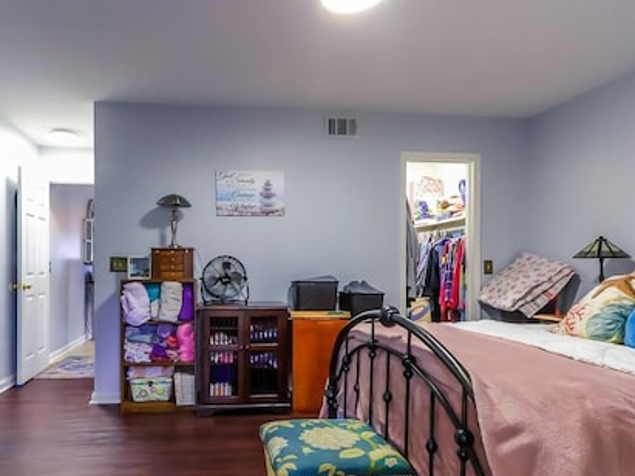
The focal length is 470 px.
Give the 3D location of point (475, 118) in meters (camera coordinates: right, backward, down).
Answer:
(1.35, -4.44, -1.04)

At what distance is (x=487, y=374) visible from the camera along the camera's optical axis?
1.46 meters

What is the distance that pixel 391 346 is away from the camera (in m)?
1.96

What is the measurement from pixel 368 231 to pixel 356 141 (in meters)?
0.78

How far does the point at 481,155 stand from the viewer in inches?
175

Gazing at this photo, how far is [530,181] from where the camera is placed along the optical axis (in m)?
4.51

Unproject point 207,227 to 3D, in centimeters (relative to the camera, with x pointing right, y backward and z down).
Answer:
(-92, -384, -8)

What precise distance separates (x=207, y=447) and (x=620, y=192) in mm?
3271

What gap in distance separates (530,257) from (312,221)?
188 cm

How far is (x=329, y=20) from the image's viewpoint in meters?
2.58

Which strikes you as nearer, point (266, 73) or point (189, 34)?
point (189, 34)

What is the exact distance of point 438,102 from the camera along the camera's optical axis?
13.2 ft

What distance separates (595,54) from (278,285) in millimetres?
2635

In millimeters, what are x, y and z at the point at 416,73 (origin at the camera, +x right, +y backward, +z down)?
(644, -3378, -1104)

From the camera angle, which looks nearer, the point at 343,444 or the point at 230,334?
the point at 343,444

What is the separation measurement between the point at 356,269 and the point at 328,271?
0.25m

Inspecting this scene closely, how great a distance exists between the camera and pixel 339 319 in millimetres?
3583

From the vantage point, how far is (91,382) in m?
4.11

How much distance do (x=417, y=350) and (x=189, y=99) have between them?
9.19ft

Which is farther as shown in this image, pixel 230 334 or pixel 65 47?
pixel 230 334

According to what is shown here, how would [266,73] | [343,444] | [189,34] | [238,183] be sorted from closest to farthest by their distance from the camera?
[343,444] → [189,34] → [266,73] → [238,183]

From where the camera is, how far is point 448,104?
406cm

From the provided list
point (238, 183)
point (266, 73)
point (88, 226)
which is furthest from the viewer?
point (88, 226)
